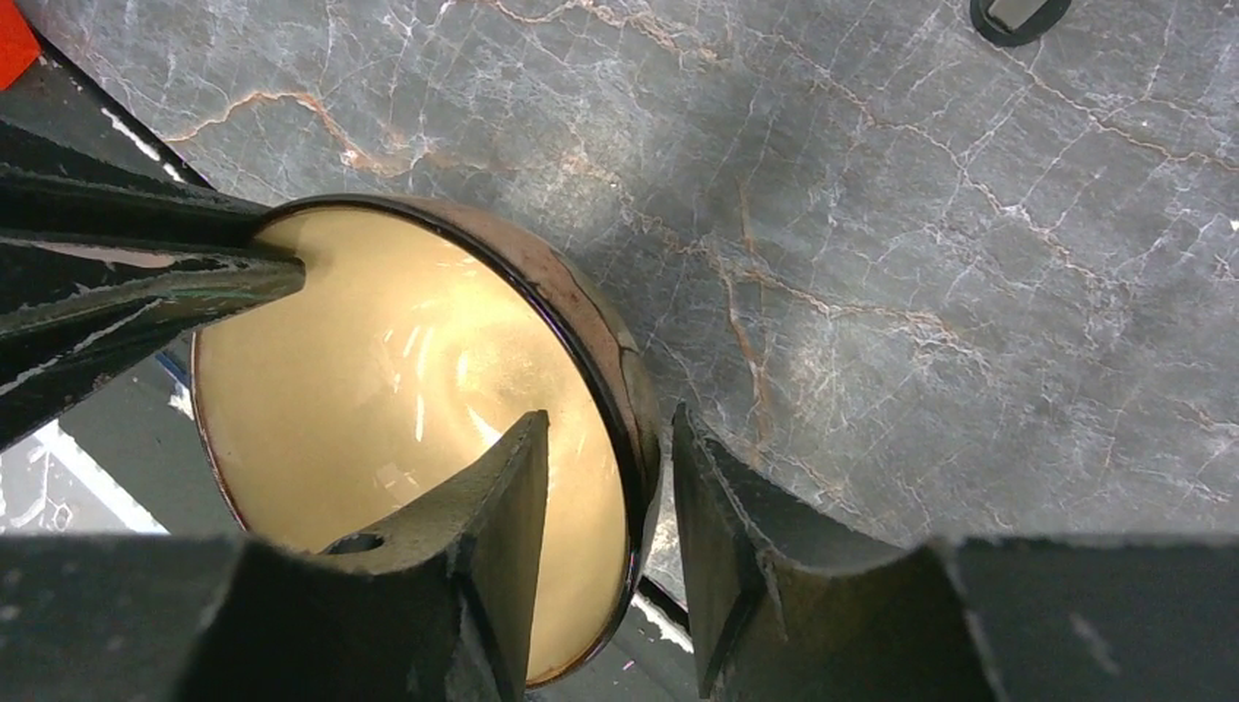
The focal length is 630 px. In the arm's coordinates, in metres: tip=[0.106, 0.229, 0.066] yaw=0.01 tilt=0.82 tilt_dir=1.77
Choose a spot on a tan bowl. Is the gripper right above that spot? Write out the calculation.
Tan bowl: pixel (444, 332)
Spot straight below the gripper: (646, 388)
Offset right in the picture ≈ -0.058 m
Offset up in the picture ≈ 0.020 m
Picture right, in the arm's axes = (cos(yaw), sin(yaw)) = (cos(0.01), sin(0.01)) = (1.000, 0.010)
Picture up, in the arm's axes = (-sin(yaw), cos(yaw)) = (-0.010, 1.000)
Move = offset right · picture right + offset up · picture up = -0.058 · (1.000, 0.010) + 0.020 · (-0.010, 1.000) = (-0.058, 0.019) m
Goal = tip + move = (0.106, 0.229) + (-0.058, 0.019) = (0.048, 0.248) m
Distance to move = √((-0.058)² + 0.019²) = 0.061 m
Lined up (within 0.02 m)? 0.061 ≥ 0.02, so no
